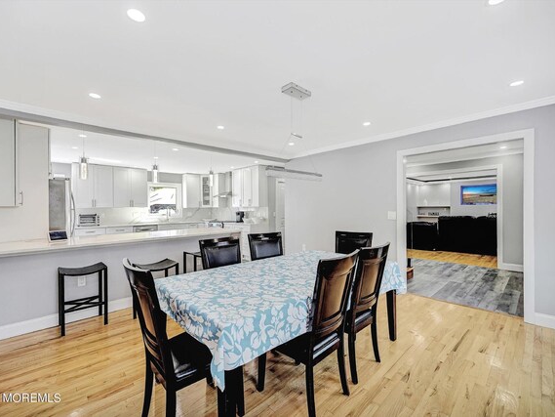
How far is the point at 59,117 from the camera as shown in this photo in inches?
120

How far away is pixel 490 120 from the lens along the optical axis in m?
3.25

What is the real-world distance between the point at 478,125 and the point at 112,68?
4056 mm

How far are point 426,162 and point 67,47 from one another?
232 inches

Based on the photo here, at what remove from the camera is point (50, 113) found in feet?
9.84

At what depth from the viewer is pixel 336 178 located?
4.93m

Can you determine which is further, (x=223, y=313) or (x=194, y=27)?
(x=194, y=27)

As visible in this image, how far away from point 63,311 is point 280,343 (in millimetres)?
2534

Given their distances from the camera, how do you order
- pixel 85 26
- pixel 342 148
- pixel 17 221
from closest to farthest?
1. pixel 85 26
2. pixel 17 221
3. pixel 342 148

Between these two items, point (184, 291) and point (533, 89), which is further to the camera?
point (533, 89)

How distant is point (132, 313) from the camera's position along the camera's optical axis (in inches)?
126

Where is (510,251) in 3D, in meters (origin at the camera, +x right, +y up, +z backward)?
(4.69, -0.87, -5.38)

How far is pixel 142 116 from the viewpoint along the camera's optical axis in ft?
10.8

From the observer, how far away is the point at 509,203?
5442mm

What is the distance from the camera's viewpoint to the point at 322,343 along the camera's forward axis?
1.71 meters

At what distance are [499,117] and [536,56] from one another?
129cm

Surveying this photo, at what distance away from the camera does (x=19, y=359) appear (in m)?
2.26

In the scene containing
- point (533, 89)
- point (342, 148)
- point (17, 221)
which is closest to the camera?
point (533, 89)

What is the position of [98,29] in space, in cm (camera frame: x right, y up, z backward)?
(-116, 115, -170)

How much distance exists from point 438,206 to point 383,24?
333 inches

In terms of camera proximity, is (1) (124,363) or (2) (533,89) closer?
(1) (124,363)

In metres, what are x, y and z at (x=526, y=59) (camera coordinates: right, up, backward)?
(1.96, 1.18, -2.11)

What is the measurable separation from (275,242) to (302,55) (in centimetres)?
196
